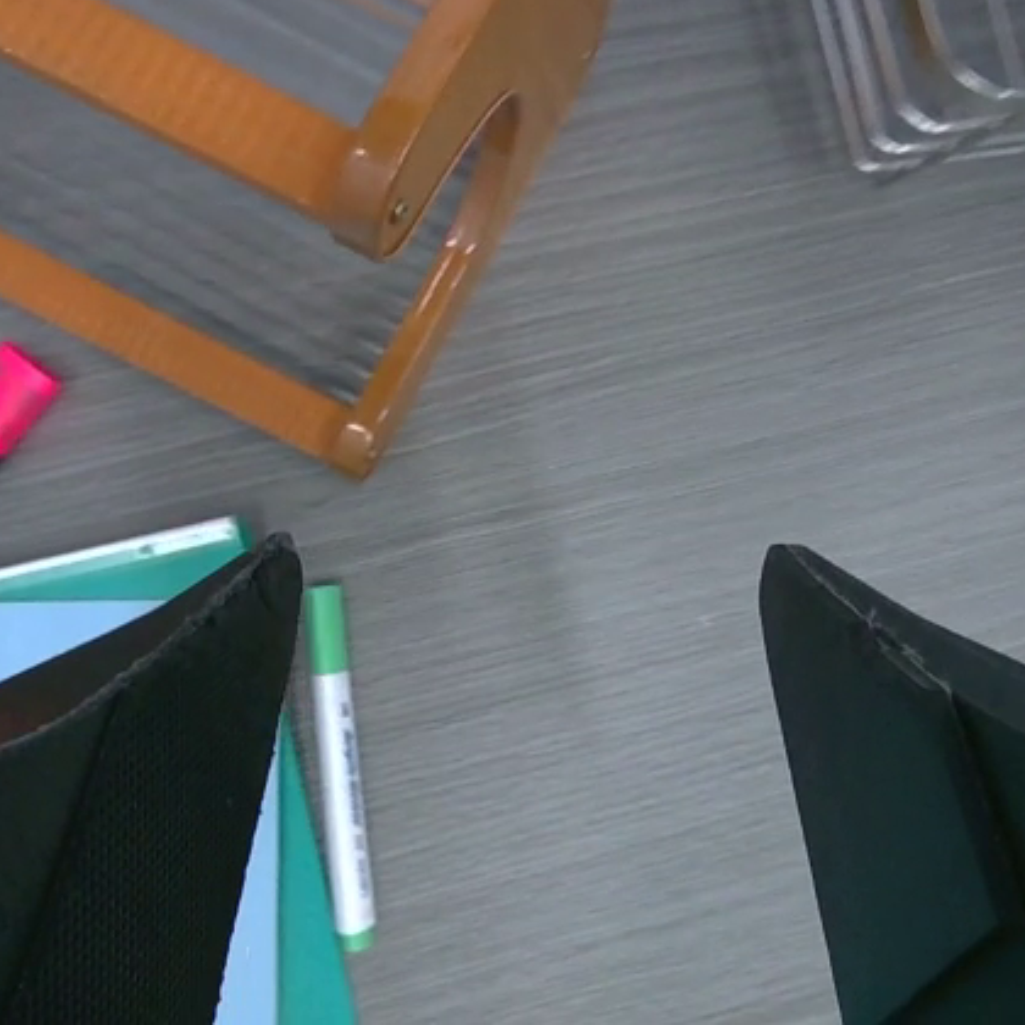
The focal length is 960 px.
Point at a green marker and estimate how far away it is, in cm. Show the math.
Position in the image: (323, 599)
Opposite edges: (320, 587), (358, 951)
Span in the image = √((358 - 320)² + (951 - 587)²) = 366 px
Physical span ≈ 12.1 cm
Distance from the camera = focal length · physical span / span in the image = 960 · 12.1 / 366 = 31.7 cm
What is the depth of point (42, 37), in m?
0.198
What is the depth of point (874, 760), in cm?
10.2
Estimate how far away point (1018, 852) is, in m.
0.072
